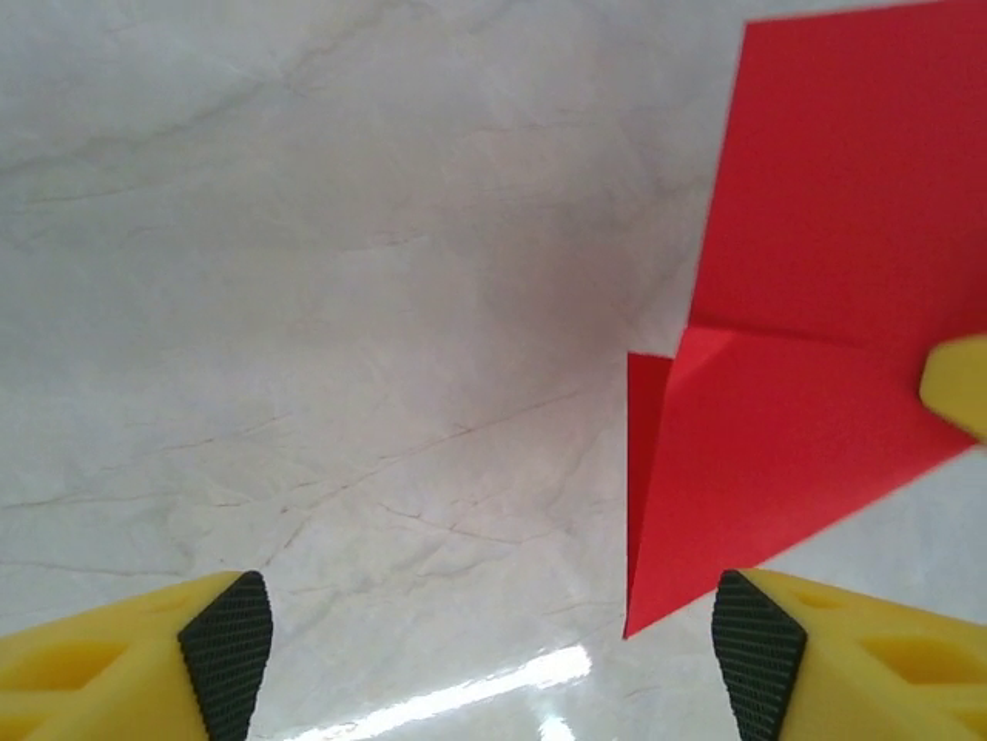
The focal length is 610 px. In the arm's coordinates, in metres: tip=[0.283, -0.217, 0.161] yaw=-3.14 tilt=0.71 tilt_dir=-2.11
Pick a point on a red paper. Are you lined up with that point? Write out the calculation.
Red paper: at (782, 420)
Where the gripper would land, going straight down: (331, 517)
Gap right in the image ≈ 0.101 m
Gap up in the image ≈ 0.031 m
Image right, in the arm's axes = (cos(yaw), sin(yaw)) = (cos(-3.14), sin(-3.14)) = (-1.000, -0.002)
Image up, in the arm's axes = (-sin(yaw), cos(yaw)) = (0.002, -1.000)
Move = gap right · image right + gap up · image up = 0.101 · (-1.000, -0.002) + 0.031 · (0.002, -1.000) = (-0.101, -0.031) m
Target = tip + move = (0.283, -0.217) + (-0.101, -0.031) = (0.182, -0.248) m
Length of the move = √((-0.101)² + (-0.031)²) = 0.106 m
Lined up (within 0.02 m)? 0.106 ≥ 0.02, so no
